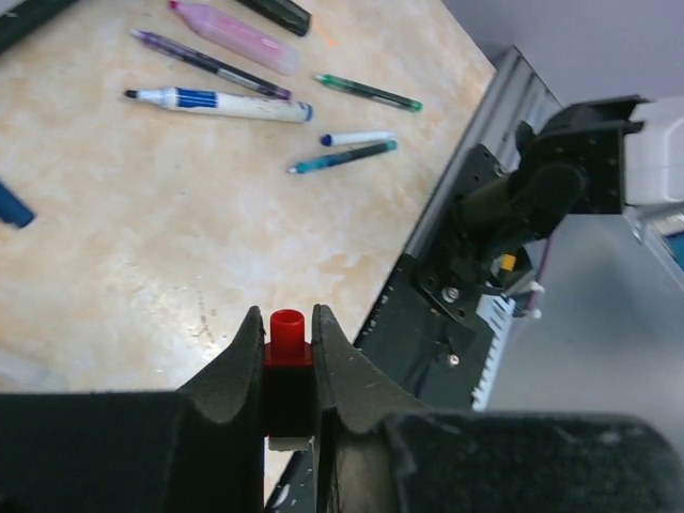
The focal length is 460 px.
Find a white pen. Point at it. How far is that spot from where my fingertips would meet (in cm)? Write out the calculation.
Where the fingertips would meet: at (293, 316), depth ≈ 14.9 cm
White pen: at (174, 98), depth ≈ 29.5 cm
Ahead = object depth - fingertip depth = 29.5 - 14.9 = 14.6 cm
Right of the fingertips ≈ -7.6 cm
Down from the fingertips ≈ -12.0 cm
Straight-line distance = sqrt(ahead^2 + right^2 + down^2) = sqrt(14.6^2 + (-7.6)^2 + (-12.0)^2) = 20.4 cm
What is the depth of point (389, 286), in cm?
36.4
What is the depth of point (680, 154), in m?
0.281
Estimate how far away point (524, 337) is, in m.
0.432
